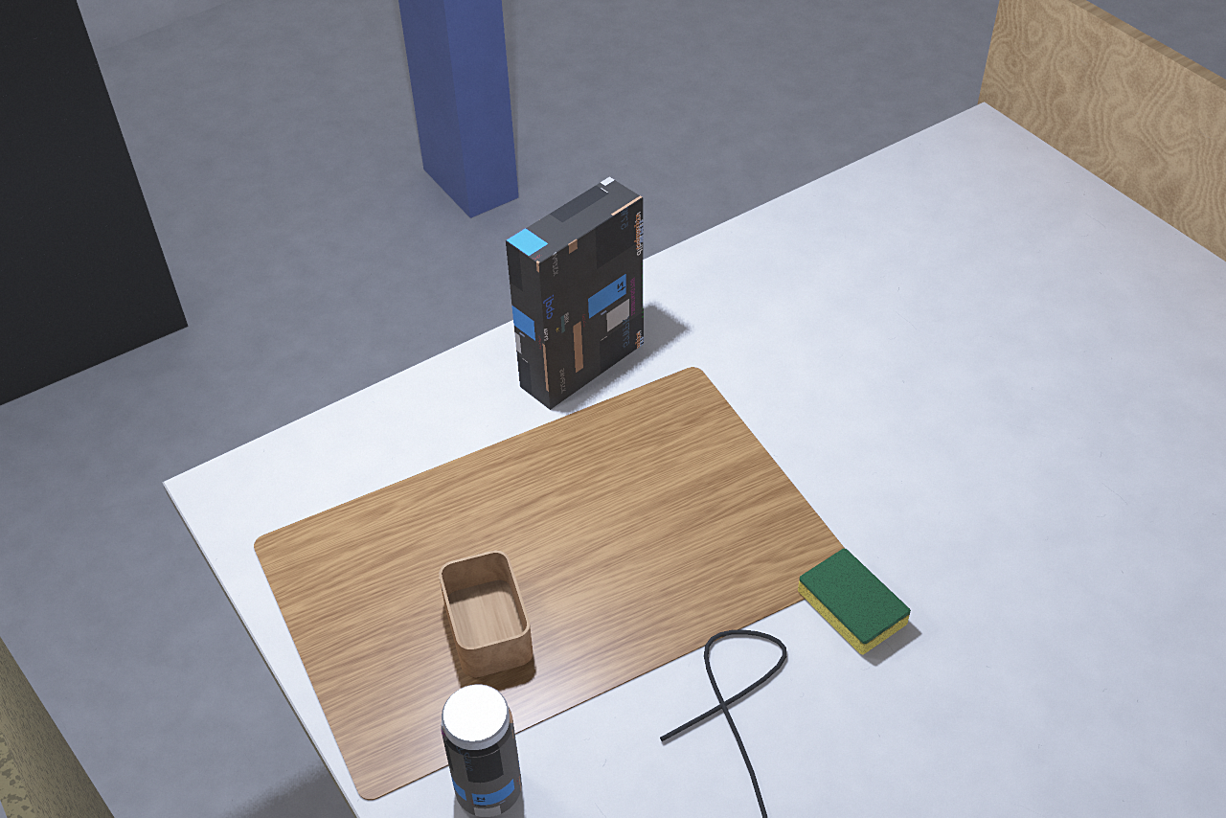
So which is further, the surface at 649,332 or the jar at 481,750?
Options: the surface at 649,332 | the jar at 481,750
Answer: the surface at 649,332
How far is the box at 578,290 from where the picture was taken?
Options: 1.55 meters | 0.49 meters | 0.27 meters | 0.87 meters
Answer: 1.55 meters
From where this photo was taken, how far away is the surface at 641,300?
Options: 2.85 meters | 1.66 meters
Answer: 1.66 meters
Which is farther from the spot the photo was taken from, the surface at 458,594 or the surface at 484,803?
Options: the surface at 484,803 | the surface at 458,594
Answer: the surface at 458,594
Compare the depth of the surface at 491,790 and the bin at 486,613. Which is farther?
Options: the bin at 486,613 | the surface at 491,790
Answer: the bin at 486,613
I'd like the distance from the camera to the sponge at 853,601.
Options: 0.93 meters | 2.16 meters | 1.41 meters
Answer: 1.41 meters
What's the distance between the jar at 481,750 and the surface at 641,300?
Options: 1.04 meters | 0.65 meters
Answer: 0.65 meters
